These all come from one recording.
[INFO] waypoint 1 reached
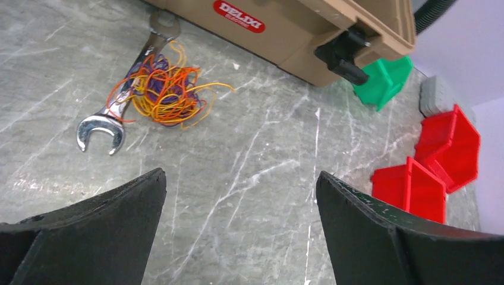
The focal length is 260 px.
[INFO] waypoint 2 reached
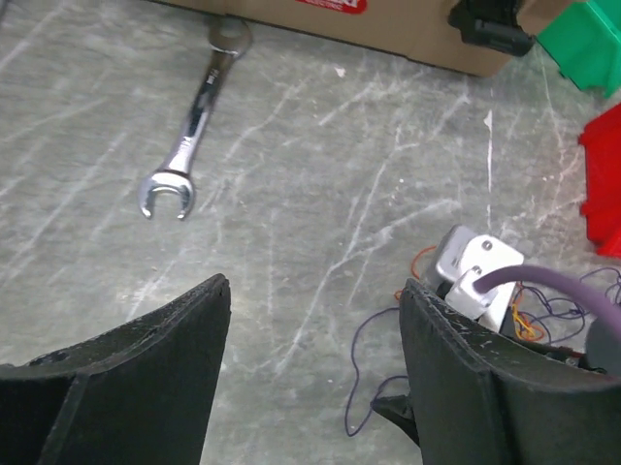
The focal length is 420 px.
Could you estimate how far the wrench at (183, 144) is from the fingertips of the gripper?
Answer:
29.5 cm
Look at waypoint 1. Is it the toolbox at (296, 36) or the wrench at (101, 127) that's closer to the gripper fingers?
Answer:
the wrench
